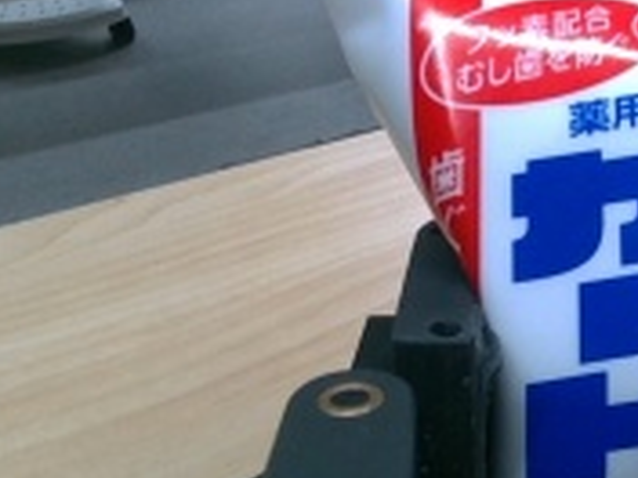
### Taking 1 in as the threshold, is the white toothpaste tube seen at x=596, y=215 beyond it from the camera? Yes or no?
yes

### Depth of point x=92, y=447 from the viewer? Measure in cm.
approx. 27.2 cm

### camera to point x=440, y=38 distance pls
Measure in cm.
approx. 7.8 cm

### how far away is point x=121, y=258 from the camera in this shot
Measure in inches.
approx. 13.5 in

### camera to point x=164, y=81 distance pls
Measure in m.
approx. 1.574 m

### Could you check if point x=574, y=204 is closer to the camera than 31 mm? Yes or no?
no

